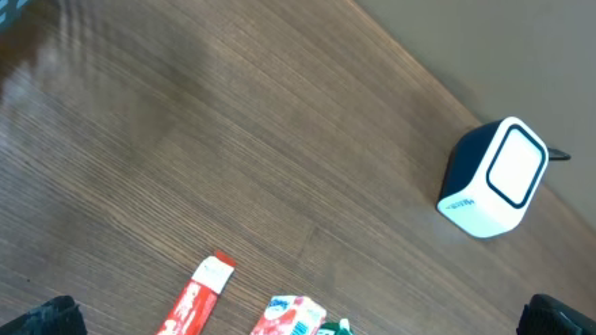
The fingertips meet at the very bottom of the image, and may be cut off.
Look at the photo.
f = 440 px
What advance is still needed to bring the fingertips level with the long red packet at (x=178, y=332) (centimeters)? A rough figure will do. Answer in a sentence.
The forward offset of the long red packet at (x=178, y=332) from the gripper's fingertips along the gripper's pointing direction is 17 centimeters.
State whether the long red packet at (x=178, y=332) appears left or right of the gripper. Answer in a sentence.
With respect to the fingers, the long red packet at (x=178, y=332) is located on the left.
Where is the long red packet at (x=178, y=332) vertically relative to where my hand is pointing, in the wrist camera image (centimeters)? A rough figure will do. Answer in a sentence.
On the wrist cam picture, the long red packet at (x=178, y=332) is away from where the fingers aim, vertically, by 19 centimeters down.
